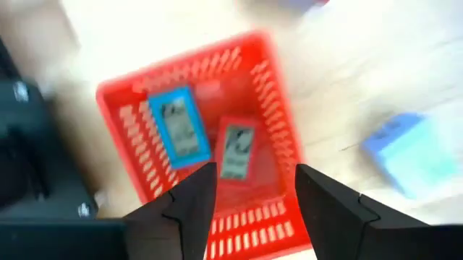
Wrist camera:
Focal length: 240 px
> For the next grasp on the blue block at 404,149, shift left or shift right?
right
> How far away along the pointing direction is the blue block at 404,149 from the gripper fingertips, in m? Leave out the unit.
0.071
